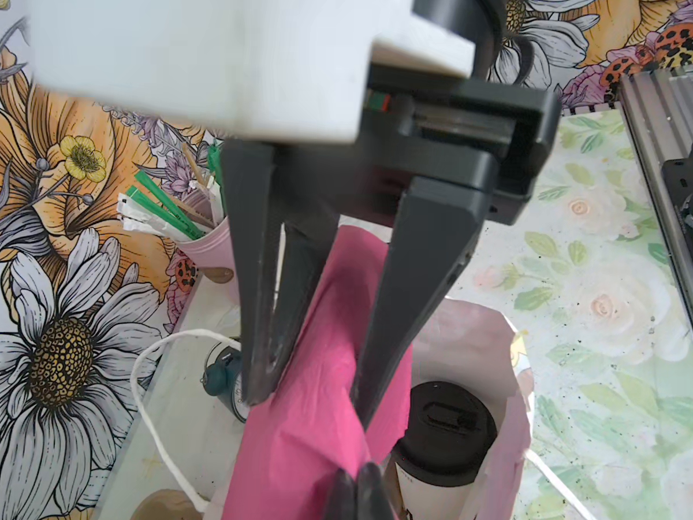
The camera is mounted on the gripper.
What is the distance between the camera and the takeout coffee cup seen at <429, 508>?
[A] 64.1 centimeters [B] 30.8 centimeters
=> B
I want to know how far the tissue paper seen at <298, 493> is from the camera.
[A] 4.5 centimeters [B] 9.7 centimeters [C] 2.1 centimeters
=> B
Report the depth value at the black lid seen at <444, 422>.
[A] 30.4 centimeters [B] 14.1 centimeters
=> A
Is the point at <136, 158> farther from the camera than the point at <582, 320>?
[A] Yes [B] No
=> A
